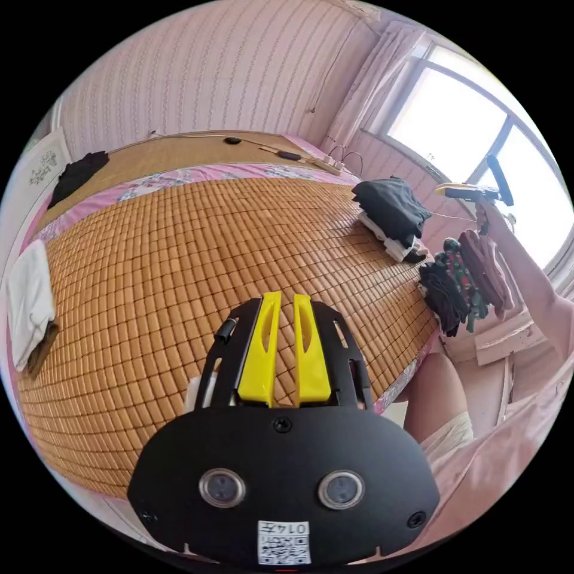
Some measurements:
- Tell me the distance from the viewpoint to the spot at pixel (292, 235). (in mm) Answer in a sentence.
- The range from the camera to the spot at pixel (292, 235) is 496 mm.
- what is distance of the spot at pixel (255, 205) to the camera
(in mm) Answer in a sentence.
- From where the picture was taken, the spot at pixel (255, 205) is about 521 mm away.
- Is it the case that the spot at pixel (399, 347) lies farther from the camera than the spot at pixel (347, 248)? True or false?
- false
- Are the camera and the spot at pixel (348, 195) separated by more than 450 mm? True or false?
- true
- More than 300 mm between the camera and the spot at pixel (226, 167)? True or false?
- true
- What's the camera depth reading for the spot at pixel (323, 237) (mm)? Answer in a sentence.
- The z-distance from the camera to the spot at pixel (323, 237) is 538 mm.
